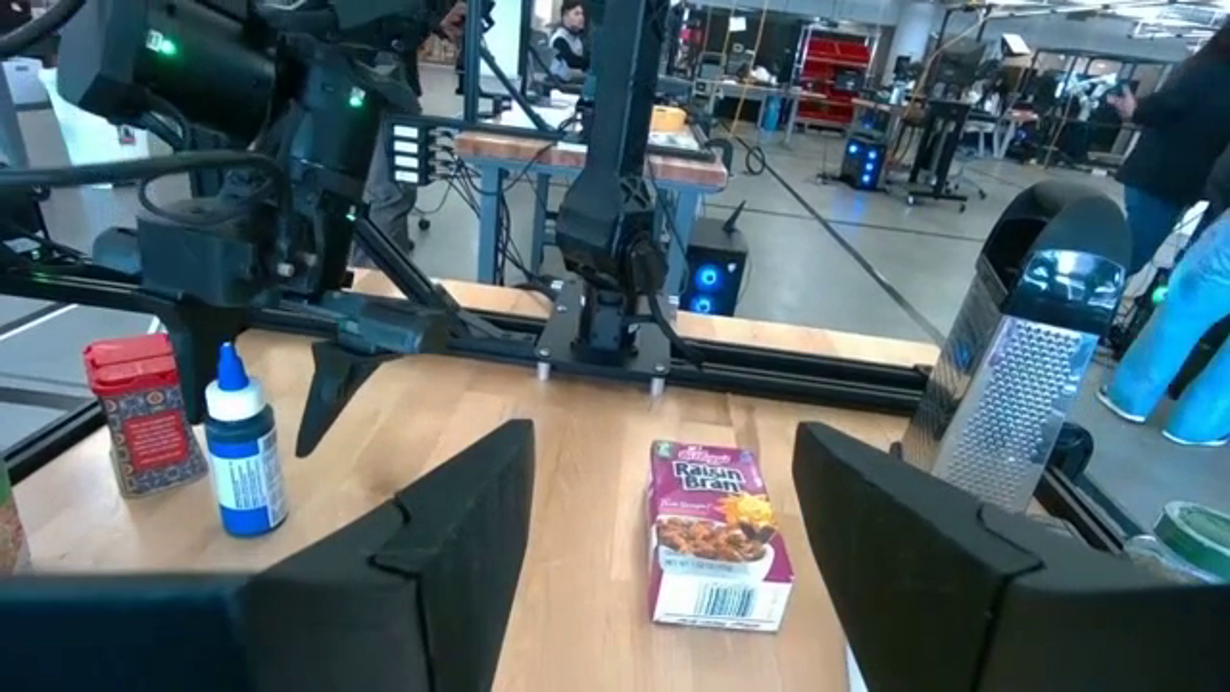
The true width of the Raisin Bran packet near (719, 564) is 7.6 cm.
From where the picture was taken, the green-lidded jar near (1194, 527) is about 30.0 cm away.
